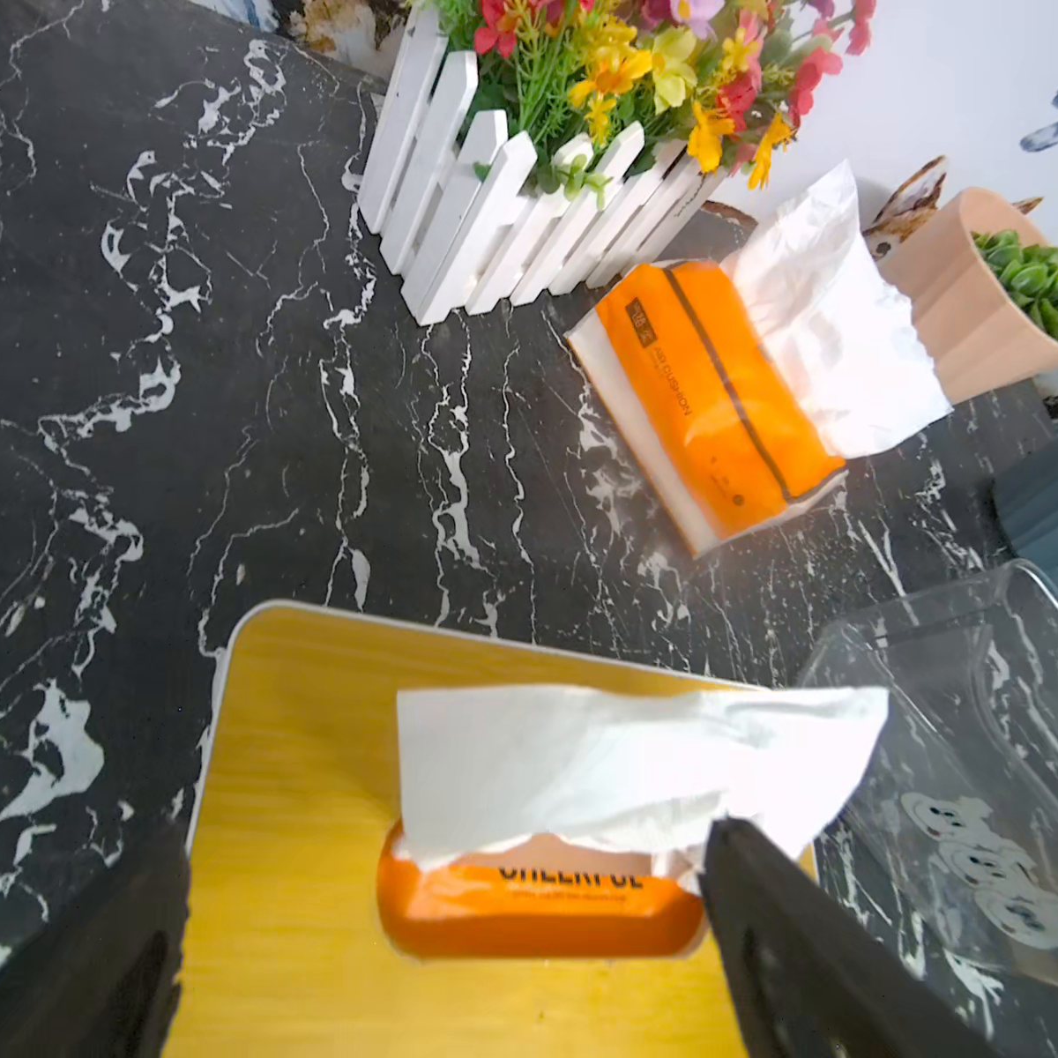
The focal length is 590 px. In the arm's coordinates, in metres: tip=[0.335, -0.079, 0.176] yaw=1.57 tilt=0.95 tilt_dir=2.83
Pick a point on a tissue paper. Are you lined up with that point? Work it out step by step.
Tissue paper: at (489, 787)
Spot straight below the gripper: (348, 831)
Gap right in the image ≈ 0.021 m
Gap up in the image ≈ 0.010 m
Image right, in the arm's axes = (cos(yaw), sin(yaw)) = (cos(1.57), sin(1.57)) = (0.001, 1.000)
Image up, in the arm's axes = (-sin(yaw), cos(yaw)) = (-1.000, 0.001)
Move = gap right × image right + gap up × image up = 0.021 × (0.001, 1.000) + 0.010 × (-1.000, 0.001) = (-0.010, 0.021) m
Target = tip + move = (0.335, -0.079) + (-0.010, 0.021) = (0.325, -0.058) m
Length of the move = √((-0.010)² + 0.021²) = 0.023 m
Lined up (within 0.02 m)? 0.023 ≥ 0.02, so no
